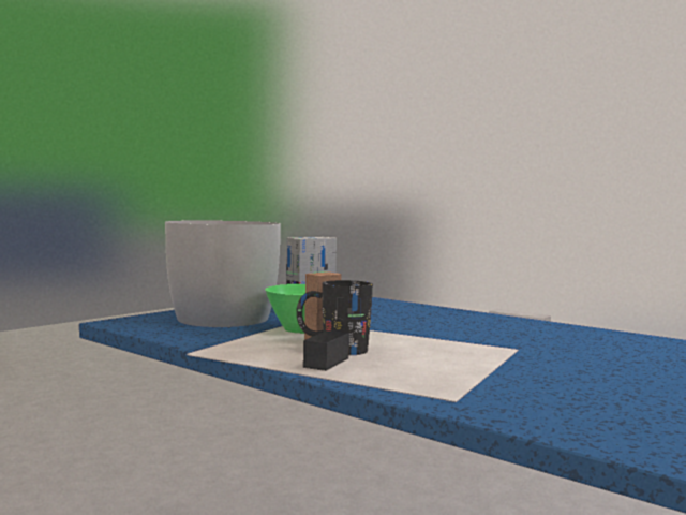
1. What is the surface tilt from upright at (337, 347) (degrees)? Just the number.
0
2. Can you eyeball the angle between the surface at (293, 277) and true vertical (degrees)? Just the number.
0
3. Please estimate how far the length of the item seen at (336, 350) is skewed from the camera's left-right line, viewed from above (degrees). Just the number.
66
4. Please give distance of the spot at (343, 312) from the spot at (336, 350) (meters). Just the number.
0.073
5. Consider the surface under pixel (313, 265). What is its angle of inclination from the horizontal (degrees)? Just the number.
90
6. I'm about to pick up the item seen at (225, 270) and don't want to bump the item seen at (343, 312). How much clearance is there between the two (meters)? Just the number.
0.188
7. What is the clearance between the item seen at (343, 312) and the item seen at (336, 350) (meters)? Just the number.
0.011
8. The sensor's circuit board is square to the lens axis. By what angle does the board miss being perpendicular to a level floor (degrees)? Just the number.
5
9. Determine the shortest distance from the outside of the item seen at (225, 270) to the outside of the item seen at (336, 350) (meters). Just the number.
0.256
